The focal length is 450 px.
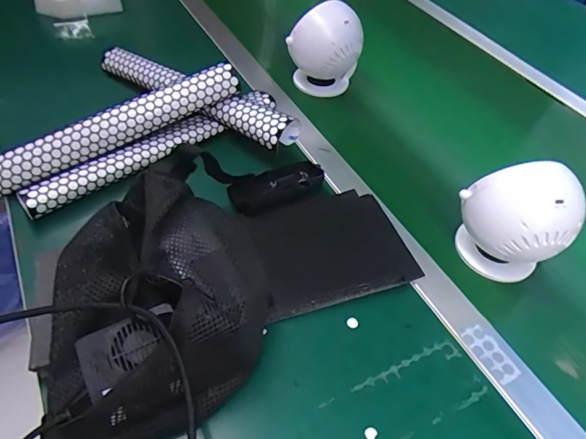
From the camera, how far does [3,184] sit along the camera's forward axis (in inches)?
19.15

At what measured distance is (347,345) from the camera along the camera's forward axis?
0.418 m

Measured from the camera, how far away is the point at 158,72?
0.602m

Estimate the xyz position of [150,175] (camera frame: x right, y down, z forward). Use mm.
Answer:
(-144, -45, 457)

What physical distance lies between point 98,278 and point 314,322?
0.196 m

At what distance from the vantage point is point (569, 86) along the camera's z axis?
936mm

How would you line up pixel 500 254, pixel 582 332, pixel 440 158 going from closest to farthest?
1. pixel 500 254
2. pixel 582 332
3. pixel 440 158

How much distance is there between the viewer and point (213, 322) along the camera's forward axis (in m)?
0.326

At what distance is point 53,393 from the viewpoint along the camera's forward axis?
0.356m

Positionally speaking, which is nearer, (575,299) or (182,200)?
(182,200)

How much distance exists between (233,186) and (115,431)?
27.2cm

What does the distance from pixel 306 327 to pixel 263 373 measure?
60 mm

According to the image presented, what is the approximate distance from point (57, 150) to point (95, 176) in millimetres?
50

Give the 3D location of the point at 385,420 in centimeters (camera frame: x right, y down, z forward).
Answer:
(7.6, 16.6, 37.4)

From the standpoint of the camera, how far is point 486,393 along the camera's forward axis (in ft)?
1.290

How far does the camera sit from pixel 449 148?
1.423 m

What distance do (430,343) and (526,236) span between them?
0.430ft

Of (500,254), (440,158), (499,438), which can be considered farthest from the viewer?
(440,158)

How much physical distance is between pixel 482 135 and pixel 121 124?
114.9 cm

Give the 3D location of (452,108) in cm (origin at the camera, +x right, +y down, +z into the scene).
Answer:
(49.7, -34.5, 140.9)

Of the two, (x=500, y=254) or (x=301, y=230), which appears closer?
(x=500, y=254)

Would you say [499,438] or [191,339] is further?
[499,438]

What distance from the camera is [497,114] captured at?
1339mm
